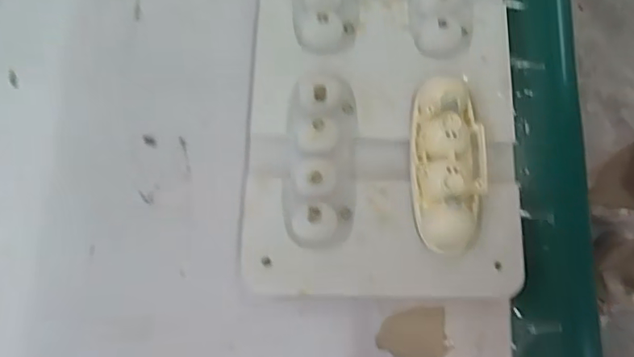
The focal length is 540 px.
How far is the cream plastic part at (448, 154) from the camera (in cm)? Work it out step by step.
Opposite edges: (444, 76), (452, 254)
True size ≈ 6.3 cm
Size in pixels = √((452 - 444)² + (254 - 76)²) = 178 px
Distance = focal length × true size / size in pixels = 540 × 6.3 / 178 = 19.1 cm
